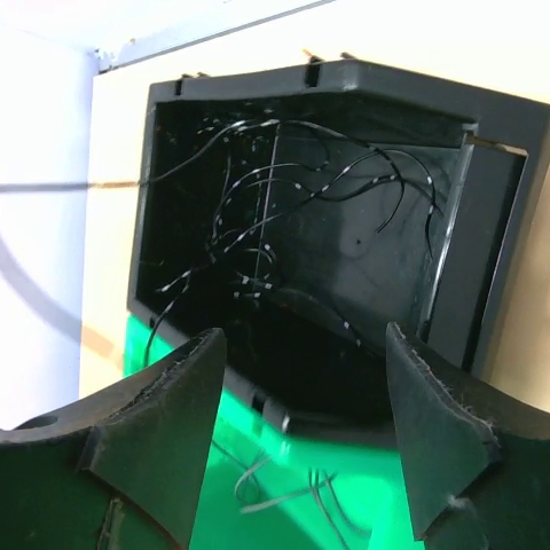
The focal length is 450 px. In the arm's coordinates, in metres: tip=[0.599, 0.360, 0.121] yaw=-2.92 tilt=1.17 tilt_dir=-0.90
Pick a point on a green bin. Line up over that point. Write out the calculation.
Green bin: at (319, 494)
Spot straight below the gripper: (428, 332)
Gap right in the image ~ -0.073 m
Gap up in the image ~ -0.087 m
Image right, in the arm's axes = (cos(yaw), sin(yaw)) = (cos(-2.92), sin(-2.92)) = (-0.976, -0.220)
Image up, in the arm's axes = (-sin(yaw), cos(yaw)) = (0.220, -0.976)
Move = gap right * image right + gap up * image up = -0.073 * (-0.976, -0.220) + (-0.087) * (0.220, -0.976) = (0.052, 0.101) m
Target = tip + move = (0.599, 0.360) + (0.052, 0.101) = (0.651, 0.461) m
Distance to move = sqrt(0.052**2 + 0.101**2) = 0.114 m
Already lined up (within 0.02 m)? 0.114 >= 0.02, so no
